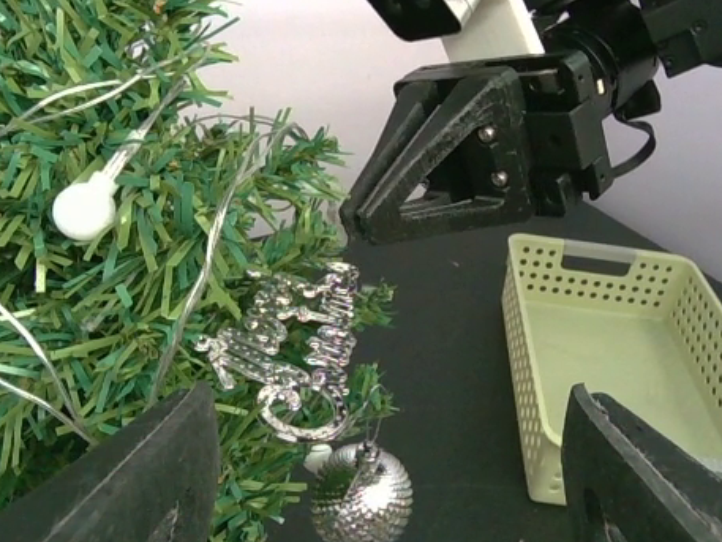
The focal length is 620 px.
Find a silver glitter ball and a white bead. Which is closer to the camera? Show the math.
Silver glitter ball: pixel (364, 485), depth ≈ 26.9 cm
White bead: pixel (82, 214), depth ≈ 16.1 cm
Comparison: 16.1 < 26.9
Closer: white bead
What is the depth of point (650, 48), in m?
0.320
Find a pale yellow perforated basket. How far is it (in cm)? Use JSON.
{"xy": [627, 323], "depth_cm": 70.7}
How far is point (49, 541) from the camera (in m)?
0.053
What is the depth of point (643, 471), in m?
0.067
